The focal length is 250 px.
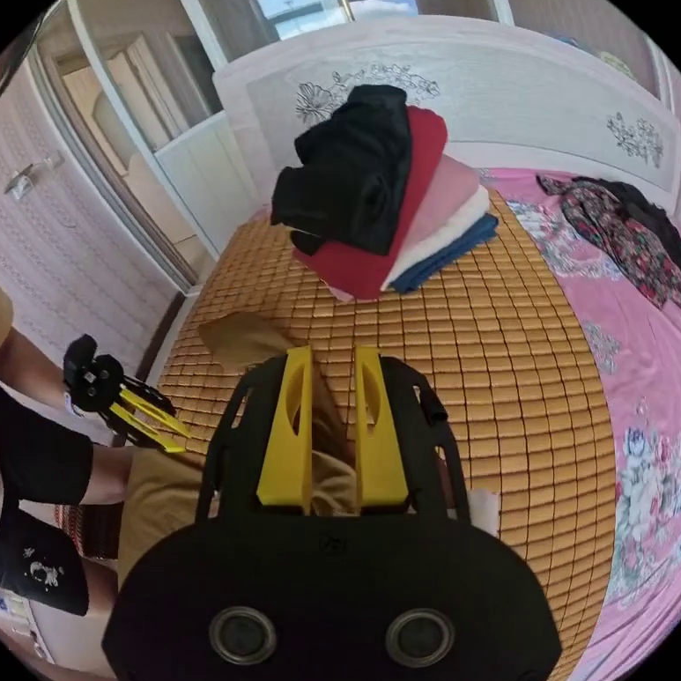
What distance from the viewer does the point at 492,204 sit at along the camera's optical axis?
568 mm

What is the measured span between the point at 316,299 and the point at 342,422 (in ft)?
0.89

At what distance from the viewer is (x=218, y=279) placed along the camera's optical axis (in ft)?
2.22

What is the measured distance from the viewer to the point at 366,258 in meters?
0.40

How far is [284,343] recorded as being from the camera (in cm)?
44.6

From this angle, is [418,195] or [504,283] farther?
[504,283]

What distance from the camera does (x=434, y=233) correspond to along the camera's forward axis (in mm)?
397

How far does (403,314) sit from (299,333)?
199 millimetres

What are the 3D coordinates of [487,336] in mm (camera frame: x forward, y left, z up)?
(379, -251, 9)

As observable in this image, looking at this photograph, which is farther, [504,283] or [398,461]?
[504,283]

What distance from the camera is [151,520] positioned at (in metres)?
0.33

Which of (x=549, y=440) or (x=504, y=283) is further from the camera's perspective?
(x=504, y=283)

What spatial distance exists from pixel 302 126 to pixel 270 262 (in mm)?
515

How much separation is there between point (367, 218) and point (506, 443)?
1.250ft

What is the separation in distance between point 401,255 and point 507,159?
0.71m

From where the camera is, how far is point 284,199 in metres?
0.44

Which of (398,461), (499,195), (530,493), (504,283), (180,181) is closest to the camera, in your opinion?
(398,461)

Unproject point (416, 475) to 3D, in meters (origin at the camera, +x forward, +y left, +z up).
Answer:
(0.061, -0.021, -0.038)

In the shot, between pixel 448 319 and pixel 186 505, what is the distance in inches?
23.13

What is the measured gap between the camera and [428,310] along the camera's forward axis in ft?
1.43

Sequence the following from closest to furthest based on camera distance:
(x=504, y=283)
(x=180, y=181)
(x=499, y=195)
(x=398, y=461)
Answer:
1. (x=398, y=461)
2. (x=504, y=283)
3. (x=499, y=195)
4. (x=180, y=181)

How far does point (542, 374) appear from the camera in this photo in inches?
12.48

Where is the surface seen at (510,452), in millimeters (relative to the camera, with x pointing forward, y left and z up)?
(276, -239, -154)
